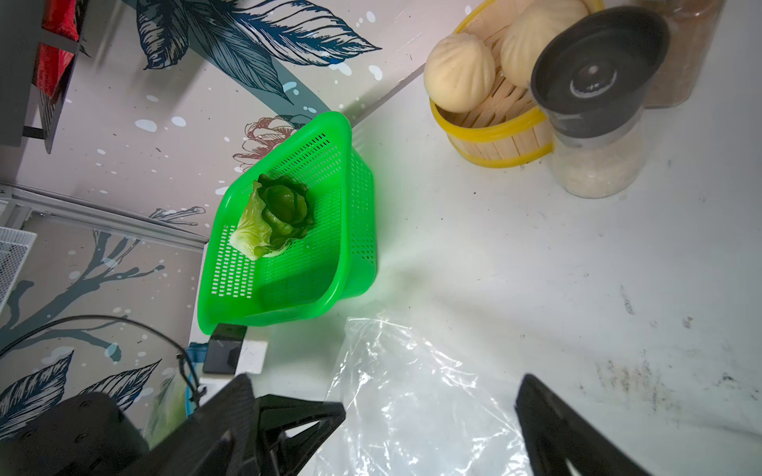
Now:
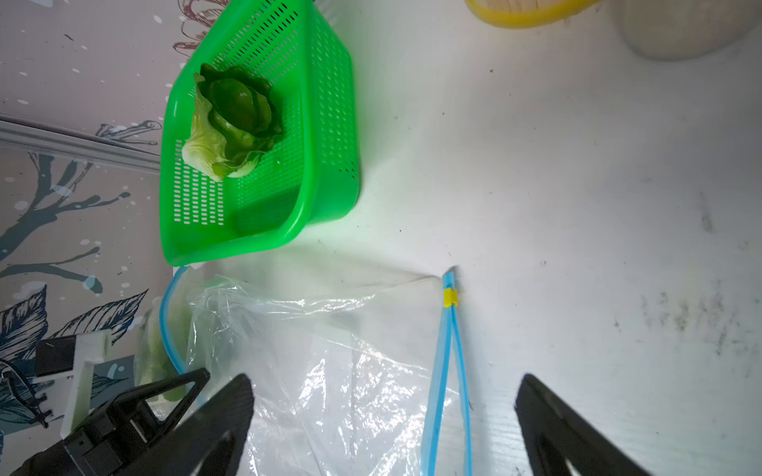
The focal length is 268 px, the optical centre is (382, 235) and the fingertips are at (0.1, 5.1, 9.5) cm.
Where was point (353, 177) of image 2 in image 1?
[371, 262]
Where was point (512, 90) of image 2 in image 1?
[489, 208]
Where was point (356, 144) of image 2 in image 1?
[374, 236]
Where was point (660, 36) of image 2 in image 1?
[577, 185]
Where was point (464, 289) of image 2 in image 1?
[465, 357]
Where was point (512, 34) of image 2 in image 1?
[487, 171]
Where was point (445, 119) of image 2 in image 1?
[442, 223]
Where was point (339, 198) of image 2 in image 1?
[362, 278]
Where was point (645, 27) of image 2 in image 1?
[567, 179]
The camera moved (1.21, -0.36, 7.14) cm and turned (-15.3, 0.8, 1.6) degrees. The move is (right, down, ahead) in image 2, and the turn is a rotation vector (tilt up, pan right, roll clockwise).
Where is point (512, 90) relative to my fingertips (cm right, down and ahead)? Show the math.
Same point in image 1: (489, 208)
Lens distortion: small, but non-square pixels can throw off triangulation
Estimated depth ~ 21.2 cm
Right of the camera ~ 10.3 cm
Down from the camera ~ -10.7 cm
From the fingertips = (right, down, depth) - fingertips = (10.3, -10.7, 21.2) - (0.1, 5.1, 9.5) = (10.2, -15.8, 11.7) cm
Is that point where the fingertips would close? no
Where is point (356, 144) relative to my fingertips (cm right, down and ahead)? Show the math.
Same point in image 1: (374, 236)
Lens distortion: small, but non-square pixels can throw off triangulation
Estimated depth ~ 29.8 cm
Right of the camera ~ -2.9 cm
Down from the camera ~ -9.4 cm
From the fingertips = (right, down, depth) - fingertips = (-2.9, -9.4, 29.8) - (0.1, 5.1, 9.5) = (-3.0, -14.5, 20.3) cm
Is that point where the fingertips would close? no
